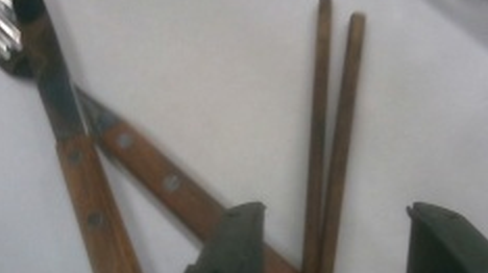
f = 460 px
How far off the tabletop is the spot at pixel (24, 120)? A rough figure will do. 0.00m
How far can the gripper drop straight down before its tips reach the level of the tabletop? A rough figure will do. 0.06m
